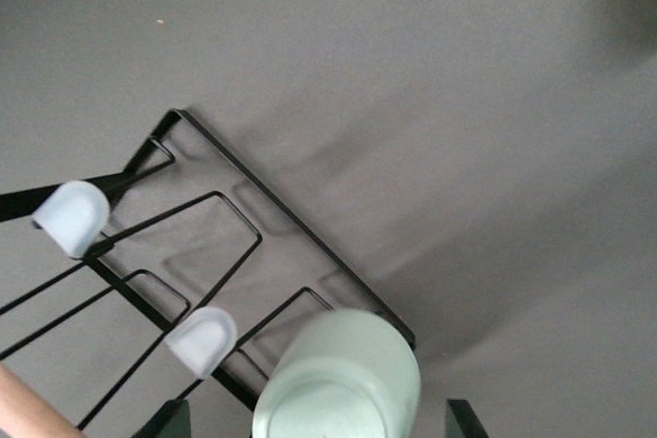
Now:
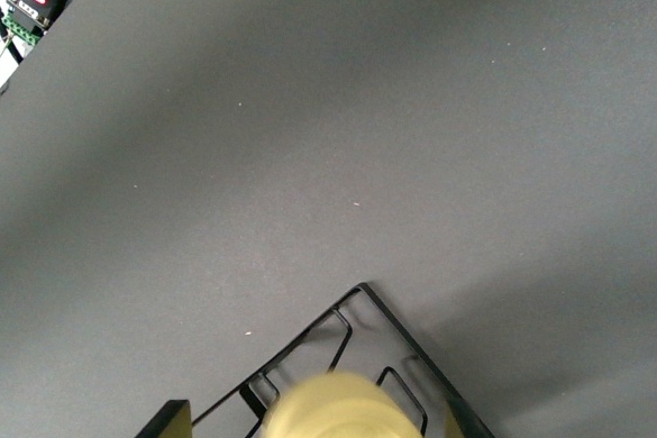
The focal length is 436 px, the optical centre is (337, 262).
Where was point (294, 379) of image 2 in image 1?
[129, 227]
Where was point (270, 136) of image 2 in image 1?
out of view
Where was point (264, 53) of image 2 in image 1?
out of view
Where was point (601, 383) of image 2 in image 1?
[414, 177]
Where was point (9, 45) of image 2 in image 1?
out of view
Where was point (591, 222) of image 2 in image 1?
[388, 14]
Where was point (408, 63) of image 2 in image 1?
out of view
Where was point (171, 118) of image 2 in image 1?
out of view
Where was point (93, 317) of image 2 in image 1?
out of view
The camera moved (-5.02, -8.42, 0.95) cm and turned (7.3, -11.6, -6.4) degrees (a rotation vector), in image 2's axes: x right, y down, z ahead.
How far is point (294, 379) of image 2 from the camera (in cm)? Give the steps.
Match in image 1: (129, 227)
Lens distortion: small
Corrected for the turn = (129, 227) rotated by (-7.3, 11.6, 6.4) degrees = (231, 267)
Parallax in y = 267 − 379 = -112 px
Pixels from centre = 267 − 262 = 5 px
Depth = (focal length × move down − pixels from centre × move ahead) / parallax = (436 × (-8.42) − 5 × 0.95) / (-112) = (-3671.12 − 4.75) / (-112) = -3675.87 / (-112) = 32.8 cm
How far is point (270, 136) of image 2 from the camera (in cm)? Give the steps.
Match in image 1: out of view, so can't triangulate
Estimated depth ≈ 30.6 cm
